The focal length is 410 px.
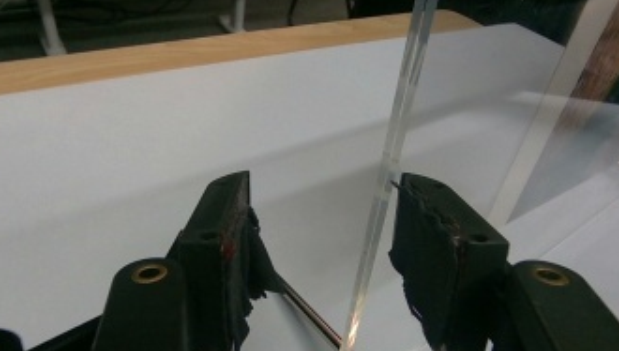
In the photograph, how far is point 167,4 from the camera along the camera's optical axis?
6.699 ft

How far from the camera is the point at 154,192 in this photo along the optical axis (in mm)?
239

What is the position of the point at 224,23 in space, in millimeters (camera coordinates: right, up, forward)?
(-418, 737, 1990)

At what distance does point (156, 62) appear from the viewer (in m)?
0.387

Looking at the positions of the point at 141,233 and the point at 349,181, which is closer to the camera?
the point at 141,233

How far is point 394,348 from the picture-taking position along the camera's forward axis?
19.4 cm

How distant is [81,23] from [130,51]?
5.443 feet

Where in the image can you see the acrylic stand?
[381, 203]

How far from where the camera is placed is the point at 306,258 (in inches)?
8.86

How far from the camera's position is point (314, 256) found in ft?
0.744

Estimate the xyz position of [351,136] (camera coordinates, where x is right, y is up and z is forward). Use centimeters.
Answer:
(3.2, 3.1, 32.4)

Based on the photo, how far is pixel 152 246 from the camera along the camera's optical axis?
21.0 cm

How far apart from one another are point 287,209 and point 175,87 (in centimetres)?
15.5

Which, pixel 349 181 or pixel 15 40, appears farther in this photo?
pixel 15 40

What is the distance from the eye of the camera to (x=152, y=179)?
0.813ft

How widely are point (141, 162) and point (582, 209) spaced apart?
0.311 m

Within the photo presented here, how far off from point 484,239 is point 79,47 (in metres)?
1.843

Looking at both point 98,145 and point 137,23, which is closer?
point 98,145
